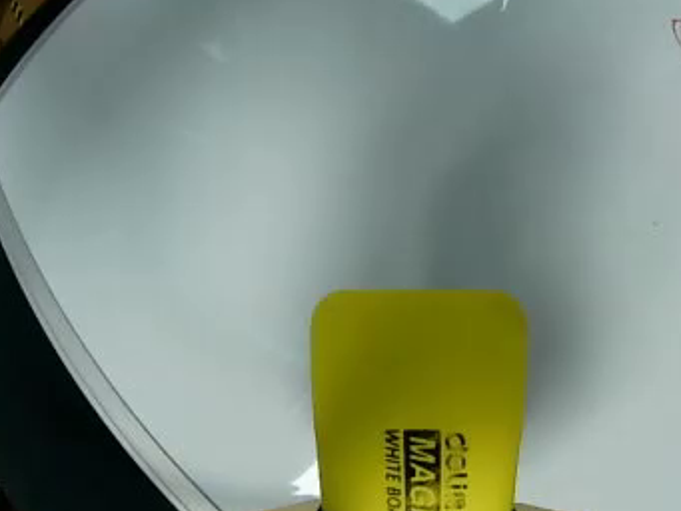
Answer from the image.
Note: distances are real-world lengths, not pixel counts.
the spot at pixel (390, 4) / the spot at pixel (646, 144) distance - 135 mm
the spot at pixel (280, 18) depth from viewpoint - 185 mm
distance the spot at pixel (176, 194) to the spot at pixel (162, 460) - 115 mm
the spot at pixel (390, 4) depth from viewpoint - 177 mm
the spot at pixel (646, 144) z-depth - 149 mm
measured distance the spot at pixel (500, 500) to the spot at pixel (378, 52) - 175 mm
distance camera to the spot at pixel (500, 500) - 74 mm
the spot at pixel (378, 52) z-depth - 173 mm
